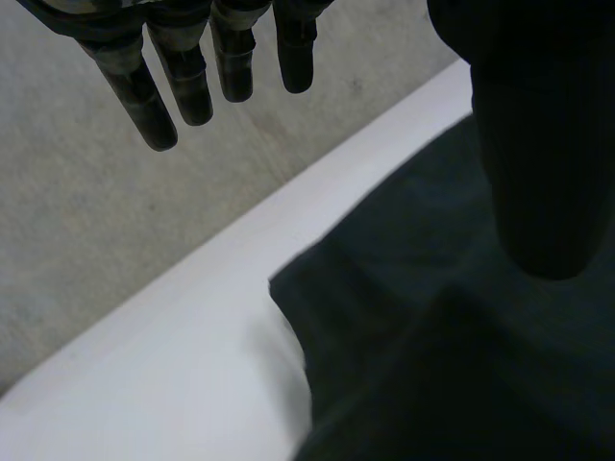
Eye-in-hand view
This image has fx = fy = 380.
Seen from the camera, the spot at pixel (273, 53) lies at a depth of 62.5 centimeters.
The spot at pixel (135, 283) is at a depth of 62.3 centimeters.
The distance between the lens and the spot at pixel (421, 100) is 67.3 centimeters.
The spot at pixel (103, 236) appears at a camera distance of 59.0 centimeters.
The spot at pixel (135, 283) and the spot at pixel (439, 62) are 70.5 centimeters apart.
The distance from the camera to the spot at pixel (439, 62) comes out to 74.7 centimeters.
